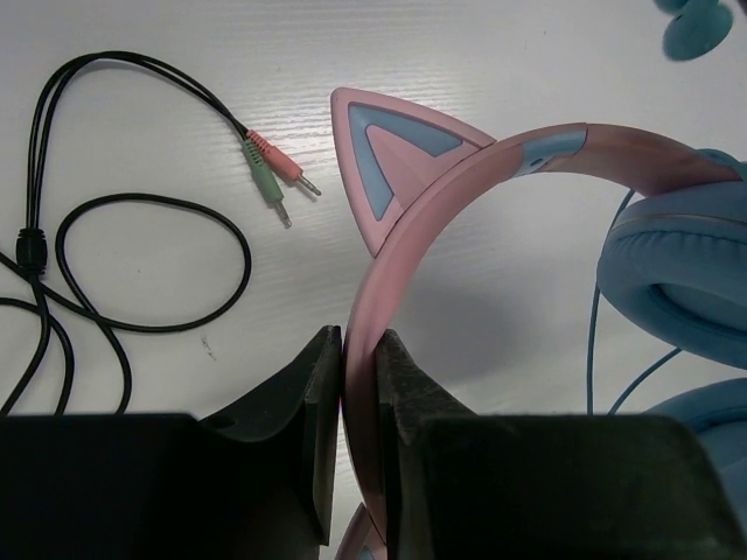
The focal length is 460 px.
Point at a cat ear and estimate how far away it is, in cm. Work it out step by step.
Position in the image: (379, 153)
Edge pixels: (333, 94), (425, 189)
Size in pixels = √((425 - 333)² + (189 - 94)²) = 132 px
Real size ≈ 4.0 cm
Distance from the camera = focal length · real size / size in pixels = 460 · 4.0 / 132 = 13.9 cm
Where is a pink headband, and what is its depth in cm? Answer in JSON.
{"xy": [467, 180], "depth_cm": 13.7}
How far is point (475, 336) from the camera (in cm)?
27.0
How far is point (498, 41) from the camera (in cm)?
27.0
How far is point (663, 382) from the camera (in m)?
0.313
